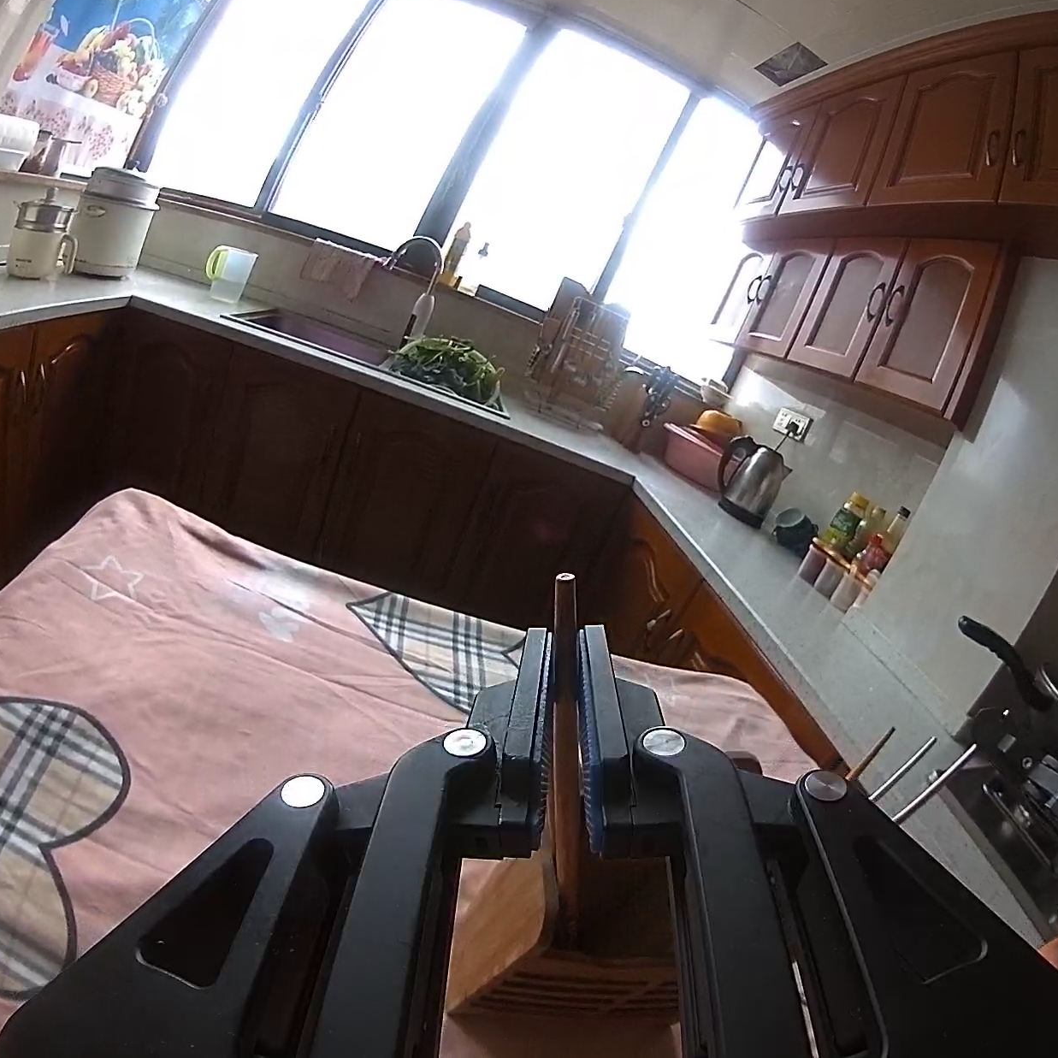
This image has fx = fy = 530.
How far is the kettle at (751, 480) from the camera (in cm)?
155.7
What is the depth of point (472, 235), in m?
1.60
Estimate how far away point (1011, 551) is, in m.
0.64
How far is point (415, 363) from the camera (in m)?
1.37
